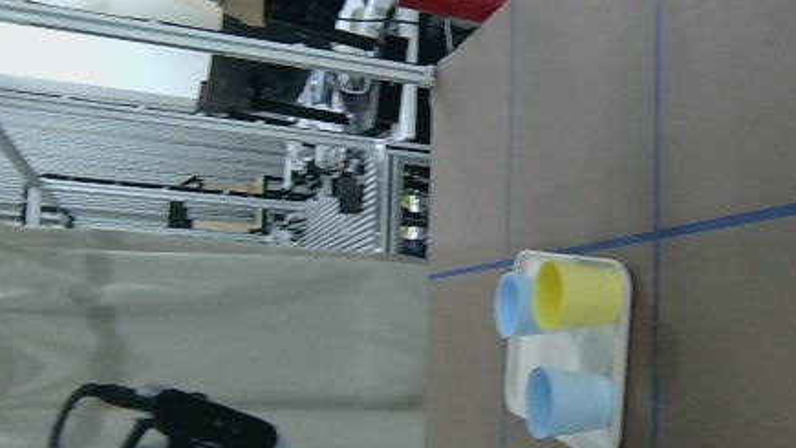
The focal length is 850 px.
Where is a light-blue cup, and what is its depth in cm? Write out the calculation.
Position in the image: (570, 403)
Edges: (527, 403), (613, 403)
Size in pixels = 613 - 527 = 86 px
Actual size ≈ 9.3 cm
Distance = focal length × actual size / size in pixels = 850 × 9.3 / 86 = 91.9 cm
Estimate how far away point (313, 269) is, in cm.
204.0
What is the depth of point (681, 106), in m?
0.823
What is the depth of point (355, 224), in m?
2.360
